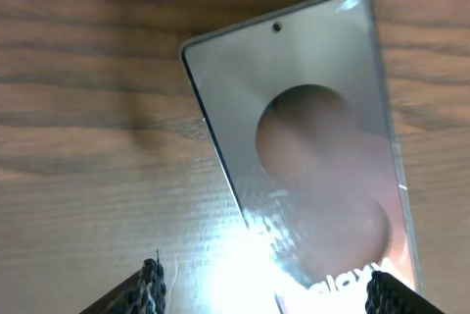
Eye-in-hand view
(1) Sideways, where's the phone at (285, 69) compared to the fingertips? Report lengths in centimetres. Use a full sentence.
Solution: The sideways correction needed to align the end effector with the phone is 0.6 cm right.
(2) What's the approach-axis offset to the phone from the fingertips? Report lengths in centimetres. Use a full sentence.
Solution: The approach depth from the fingertips to the phone is about 6.5 cm.
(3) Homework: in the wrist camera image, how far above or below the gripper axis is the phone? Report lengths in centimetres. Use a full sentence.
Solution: Measured in the wrist cam image, the phone's vertical distance from the end effector's aim line is 5.4 cm up.
